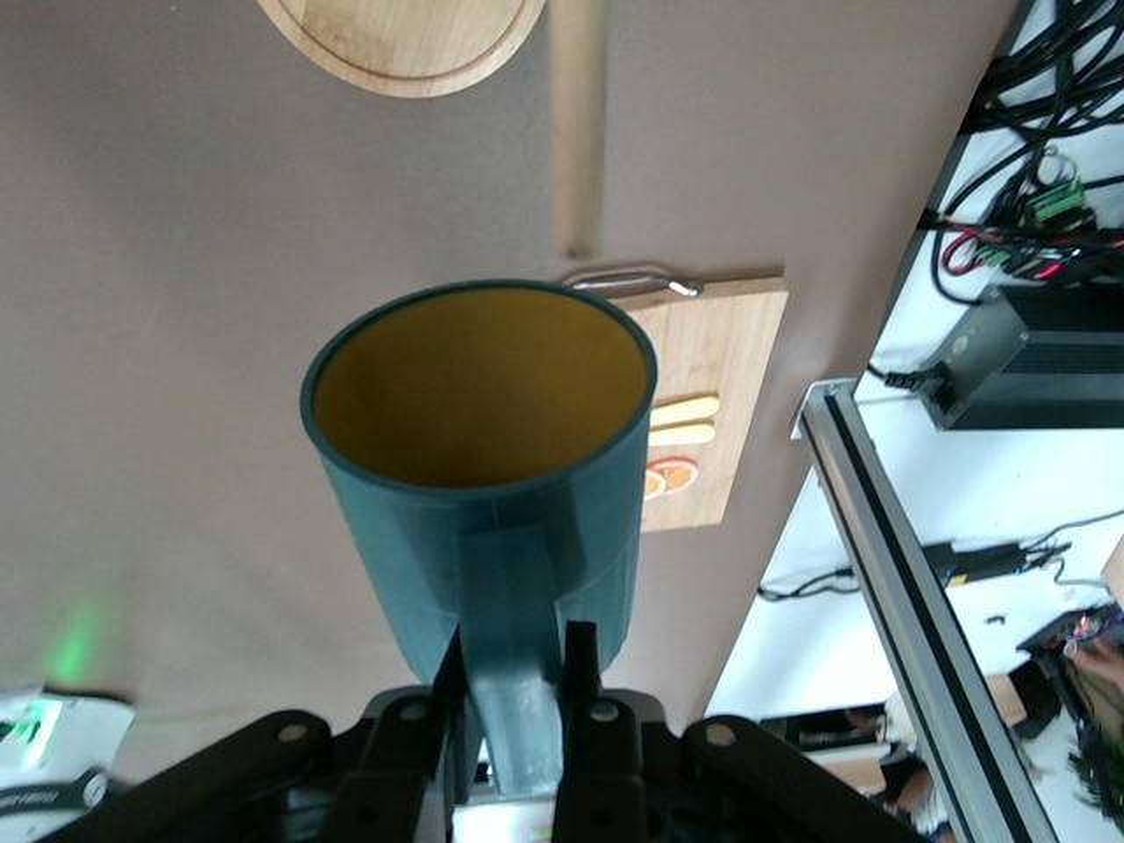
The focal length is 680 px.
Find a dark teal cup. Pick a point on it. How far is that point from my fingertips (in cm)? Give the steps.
Where the fingertips would meet: pixel (524, 686), depth ≈ 16.4 cm
Dark teal cup: pixel (475, 413), depth ≈ 19.8 cm
Ahead = object depth - fingertip depth = 19.8 - 16.4 = 3.4 cm
Right of the fingertips ≈ -1.7 cm
Down from the fingertips ≈ -6.7 cm
Straight-line distance = sqrt(ahead^2 + right^2 + down^2) = sqrt(3.4^2 + (-1.7)^2 + (-6.7)^2) = 7.7 cm
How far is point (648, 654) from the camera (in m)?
1.103
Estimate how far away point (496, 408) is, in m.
0.198
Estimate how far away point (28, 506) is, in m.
0.590
